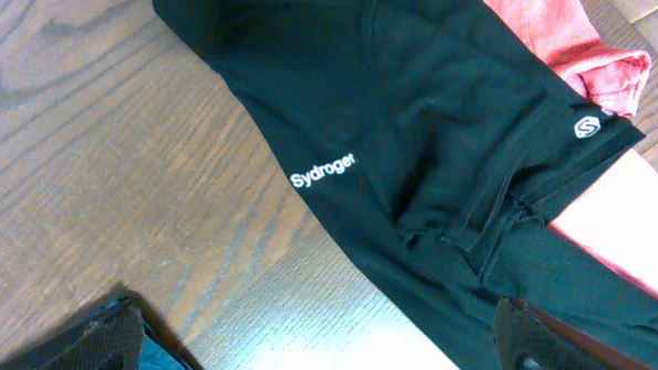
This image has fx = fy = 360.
How far is it, along the gripper's heading, from the fingertips to the black fabric garment @ (439, 144)? Answer in millimetres. Number only. 212
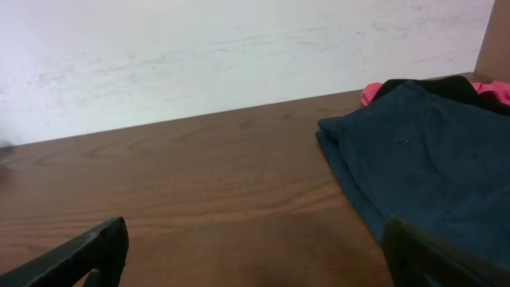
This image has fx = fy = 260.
How far is it, along the gripper's heading, from the fingertips to the blue cloth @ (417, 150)? Answer in millimetres. Number only. 268
